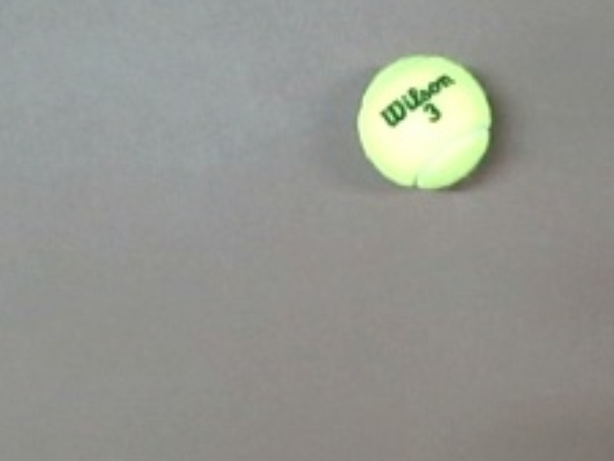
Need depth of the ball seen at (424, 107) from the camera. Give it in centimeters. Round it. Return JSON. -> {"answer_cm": 53}
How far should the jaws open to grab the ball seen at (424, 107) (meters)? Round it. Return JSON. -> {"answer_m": 0.07}
